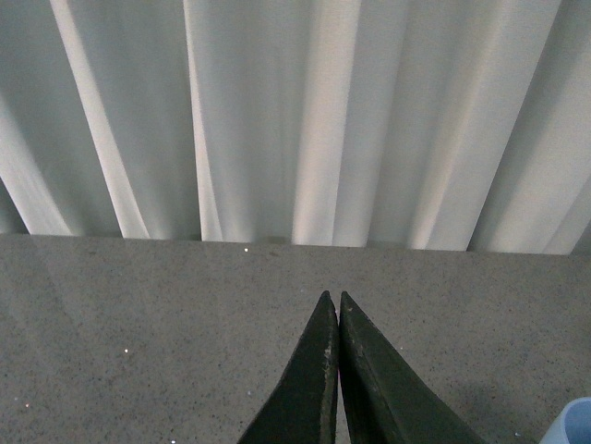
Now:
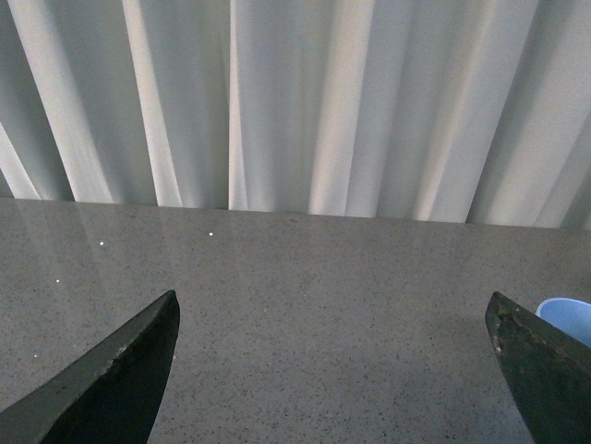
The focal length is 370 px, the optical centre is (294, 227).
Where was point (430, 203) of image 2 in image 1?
[427, 230]
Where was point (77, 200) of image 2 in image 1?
[31, 233]
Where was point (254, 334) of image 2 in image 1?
[220, 418]
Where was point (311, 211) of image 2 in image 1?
[294, 241]
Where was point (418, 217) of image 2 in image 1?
[414, 246]
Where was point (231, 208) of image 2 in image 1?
[204, 239]
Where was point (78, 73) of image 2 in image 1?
[11, 96]
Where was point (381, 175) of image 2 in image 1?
[372, 202]
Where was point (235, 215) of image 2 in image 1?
[208, 249]
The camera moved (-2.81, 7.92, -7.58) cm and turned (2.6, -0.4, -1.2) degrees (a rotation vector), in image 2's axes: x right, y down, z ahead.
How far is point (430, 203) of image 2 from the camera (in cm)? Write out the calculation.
In image 1: (427, 230)
Lens distortion: small
Corrected for the turn = (427, 230) rotated by (-2.6, 0.4, 1.2) degrees = (430, 250)
Parallax in y = 250 − 203 = 47 px
Pixels from centre = 250 − 227 = 23 px
Depth = (focal length × move down − pixels from centre × move ahead) / parallax = (370 × 7.92 − 23 × (-7.58)) / 47 = (2930.4 − (-174.34)) / 47 = 3104.74 / 47 = 66.1 cm
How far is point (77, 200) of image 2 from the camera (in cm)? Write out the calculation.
In image 1: (31, 233)
Lens distortion: small
Corrected for the turn = (31, 233) rotated by (-2.6, 0.4, 1.2) degrees = (34, 244)
Parallax in y = 244 − 200 = 44 px
Pixels from centre = 244 − 227 = 17 px
Depth = (focal length × move down − pixels from centre × move ahead) / parallax = (370 × 7.92 − 17 × (-7.58)) / 44 = (2930.4 − (-128.86)) / 44 = 3059.26 / 44 = 69.5 cm
